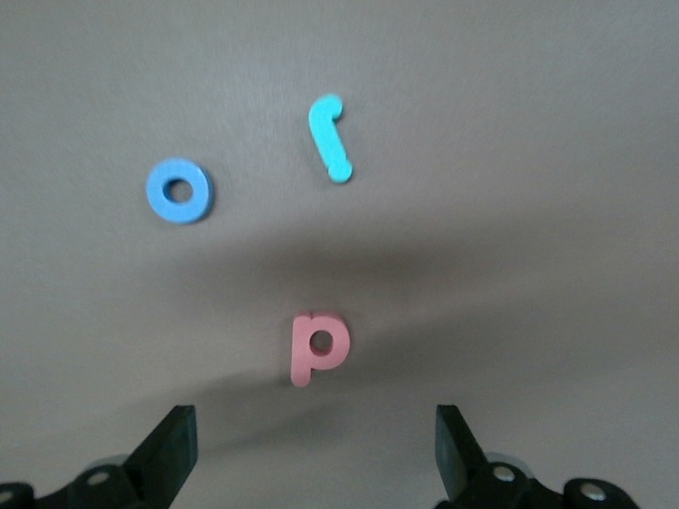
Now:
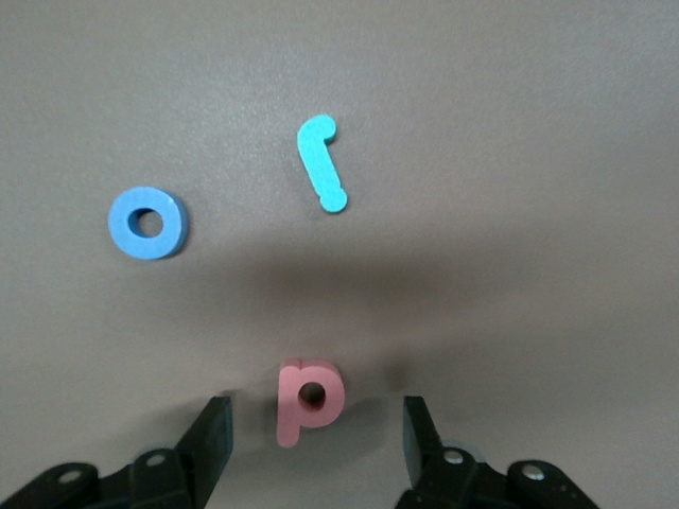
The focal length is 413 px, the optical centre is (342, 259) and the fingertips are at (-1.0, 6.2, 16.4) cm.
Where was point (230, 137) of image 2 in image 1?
[250, 115]
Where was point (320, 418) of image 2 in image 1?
[328, 361]
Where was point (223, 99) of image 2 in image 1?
[243, 81]
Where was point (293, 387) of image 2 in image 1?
[305, 334]
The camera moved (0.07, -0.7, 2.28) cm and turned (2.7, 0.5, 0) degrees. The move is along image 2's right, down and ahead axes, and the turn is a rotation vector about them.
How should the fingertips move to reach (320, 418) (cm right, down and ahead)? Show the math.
Match in image 1: (328, 361)
Lens distortion: small
Corrected for the turn = (328, 361) rotated by (-2.7, -0.5, 0) degrees = (324, 382)
Parallax in y = 382 - 418 = -36 px
Pixels from centre = 382 - 259 = 123 px
Depth = (focal length · move down - pixels from centre · move ahead) / parallax = (413 · (-0.7) - 123 · 2.28) / (-36) = (-289.1 - 280.44) / (-36) = -569.54 / (-36) = 15.8 cm
Right of the camera = (x - centre x) · depth / focal length = (320 - 342) · 15.8 / 413 = -0.8 cm
Down from the camera = (y - centre y) · depth / focal length = (418 - 259) · 15.8 / 413 = 6.1 cm
Offset = (right, down, depth) - fingertips = (-0.8, 6.1, 15.8) - (-1.0, 6.2, 16.4) = (0.2, -0.1, -0.6) cm
Is that point where the fingertips would close? yes
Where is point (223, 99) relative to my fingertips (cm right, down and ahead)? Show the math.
Match in image 1: (243, 81)
Lens distortion: small
Corrected for the turn = (243, 81) rotated by (-2.7, -0.5, 0) degrees = (241, 103)
Parallax in x = 241 - 223 = 18 px
Pixels from centre = 241 - 342 = -101 px
Depth = (focal length · move right - pixels from centre · move ahead) / parallax = (413 · 0.07 - (-101) · 2.28) / 18 = (28.91 - (-230.28)) / 18 = 259.19 / 18 = 14.4 cm
Right of the camera = (x - centre x) · depth / focal length = (223 - 342) · 14.4 / 413 = -4.1 cm
Down from the camera = (y - centre y) · depth / focal length = (99 - 259) · 14.4 / 413 = -5.6 cm
Offset = (right, down, depth) - fingertips = (-4.1, -5.6, 14.4) - (-1.0, 6.2, 16.4) = (-3.1, -11.8, -2.0) cm
Is that point where the fingertips would close? no
